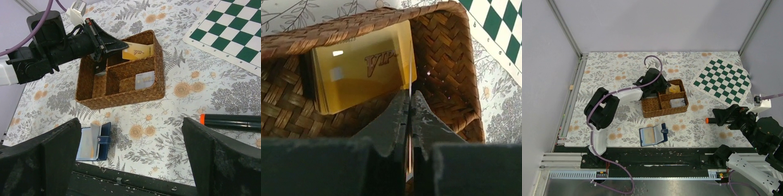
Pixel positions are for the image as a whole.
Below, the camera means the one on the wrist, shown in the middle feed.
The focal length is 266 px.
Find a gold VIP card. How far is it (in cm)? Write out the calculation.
Position in the image: (360, 69)
Edge pixels: (310, 85), (413, 54)
Size in pixels = √((413 − 310)² + (85 − 54)²) = 108 px
Actual size ≈ 8.6 cm
Depth = focal length × actual size ÷ size in pixels = 266 × 8.6 ÷ 108 = 21.2 cm
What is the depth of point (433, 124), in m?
0.093
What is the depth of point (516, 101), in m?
0.437
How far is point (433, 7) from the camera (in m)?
0.170
